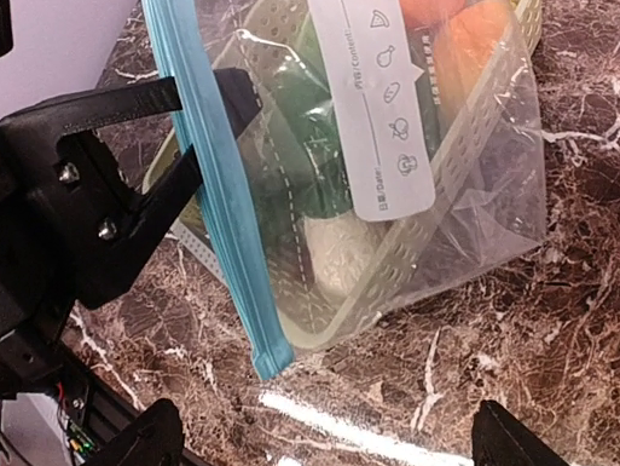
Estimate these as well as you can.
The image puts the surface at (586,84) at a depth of two hundred forty-one millimetres.
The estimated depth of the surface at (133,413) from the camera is three hundred eighty-seven millimetres.
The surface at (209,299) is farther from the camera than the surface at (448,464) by one hundred thirty millimetres.
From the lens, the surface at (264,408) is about three hundred fourteen millimetres away.
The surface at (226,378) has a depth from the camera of three hundred thirty-eight millimetres.
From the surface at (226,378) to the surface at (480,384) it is two hundred eight millimetres.
